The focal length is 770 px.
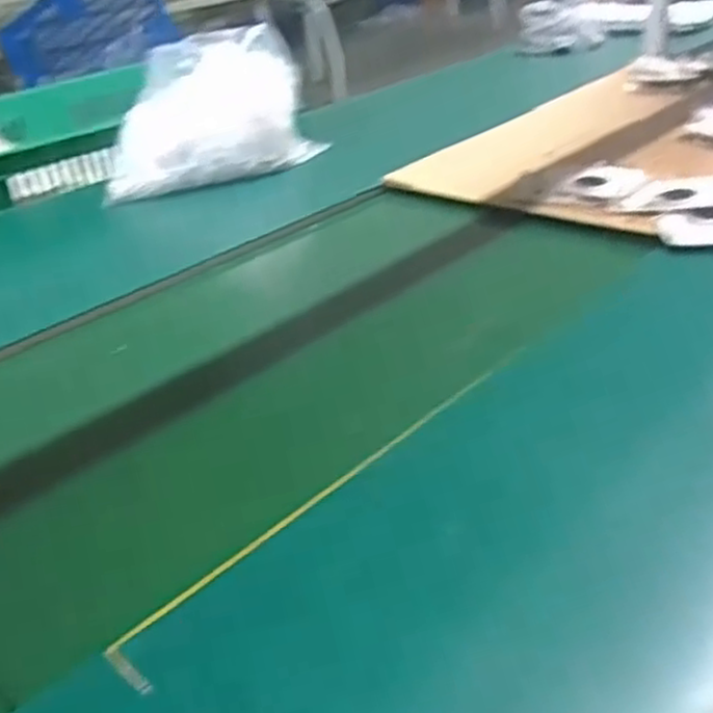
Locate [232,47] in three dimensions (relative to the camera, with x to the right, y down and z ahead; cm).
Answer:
(-17.7, -43.7, 110.8)

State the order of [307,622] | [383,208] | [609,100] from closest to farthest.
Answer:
[307,622] < [383,208] < [609,100]

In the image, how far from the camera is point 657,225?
86.1 centimetres

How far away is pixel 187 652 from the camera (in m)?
0.551

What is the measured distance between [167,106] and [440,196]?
0.415 meters

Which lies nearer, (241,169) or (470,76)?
(241,169)

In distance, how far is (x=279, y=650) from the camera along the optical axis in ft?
1.946

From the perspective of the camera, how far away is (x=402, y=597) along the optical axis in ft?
2.218

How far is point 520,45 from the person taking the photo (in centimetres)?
174.0

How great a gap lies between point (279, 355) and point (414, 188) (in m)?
0.445

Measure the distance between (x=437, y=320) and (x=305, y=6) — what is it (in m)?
2.136

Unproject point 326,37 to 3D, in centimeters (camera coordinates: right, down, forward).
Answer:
(-9.8, -103.8, 256.5)

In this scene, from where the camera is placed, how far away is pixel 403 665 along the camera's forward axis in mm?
648

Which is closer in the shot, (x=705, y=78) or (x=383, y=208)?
(x=383, y=208)

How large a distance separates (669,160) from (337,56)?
1760 millimetres

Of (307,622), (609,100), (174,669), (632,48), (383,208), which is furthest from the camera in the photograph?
(632,48)

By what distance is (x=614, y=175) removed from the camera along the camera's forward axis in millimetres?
931

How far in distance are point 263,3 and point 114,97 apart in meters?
1.197

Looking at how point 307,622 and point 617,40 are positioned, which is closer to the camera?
point 307,622

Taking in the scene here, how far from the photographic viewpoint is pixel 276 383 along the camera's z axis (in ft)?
2.224

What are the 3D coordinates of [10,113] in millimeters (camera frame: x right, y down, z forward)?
(-623, -437, 1391)

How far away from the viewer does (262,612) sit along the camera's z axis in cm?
59.7

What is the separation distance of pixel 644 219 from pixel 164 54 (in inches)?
27.85
